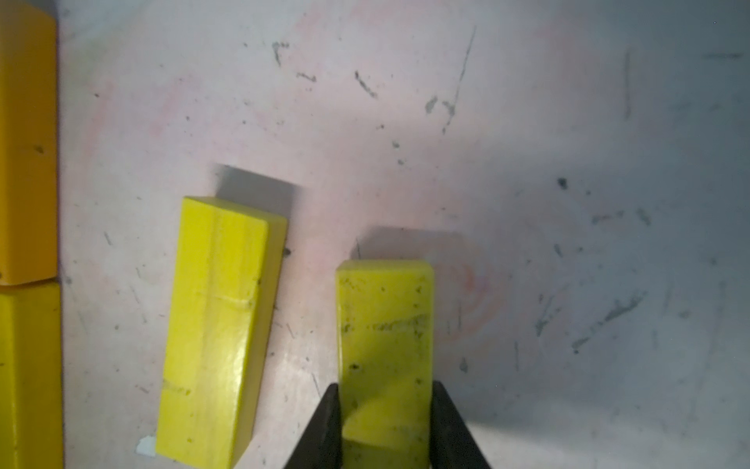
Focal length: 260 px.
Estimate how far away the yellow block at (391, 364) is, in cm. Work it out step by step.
Physical size ≈ 2.7 cm
Opposite edges: (339, 364), (431, 364)
Apparent size = 431 - 339 = 92 px
Depth = focal length * physical size / apparent size = 260 * 2.7 / 92 = 7.6 cm
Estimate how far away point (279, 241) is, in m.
0.09
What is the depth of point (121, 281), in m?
0.11
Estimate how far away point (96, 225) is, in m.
0.10
